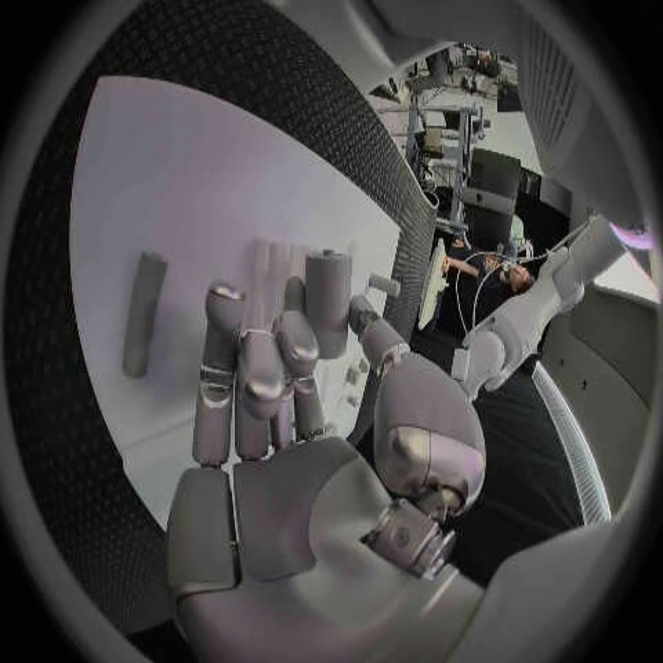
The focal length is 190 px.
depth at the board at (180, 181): 68mm
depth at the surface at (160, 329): 82mm
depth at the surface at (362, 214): 203mm
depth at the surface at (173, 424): 99mm
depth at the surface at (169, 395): 93mm
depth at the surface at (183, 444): 107mm
